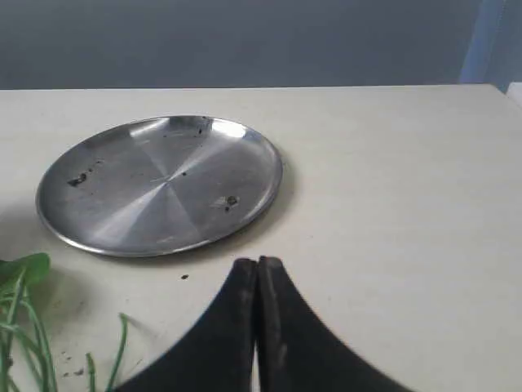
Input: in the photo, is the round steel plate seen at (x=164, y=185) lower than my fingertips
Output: no
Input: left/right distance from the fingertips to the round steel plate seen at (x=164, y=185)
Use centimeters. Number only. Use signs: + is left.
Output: +10.3
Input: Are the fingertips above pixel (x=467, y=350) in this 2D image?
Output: yes
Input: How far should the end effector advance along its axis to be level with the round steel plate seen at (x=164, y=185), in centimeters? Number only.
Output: 31.8
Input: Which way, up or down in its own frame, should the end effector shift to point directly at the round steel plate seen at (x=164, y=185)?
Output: down
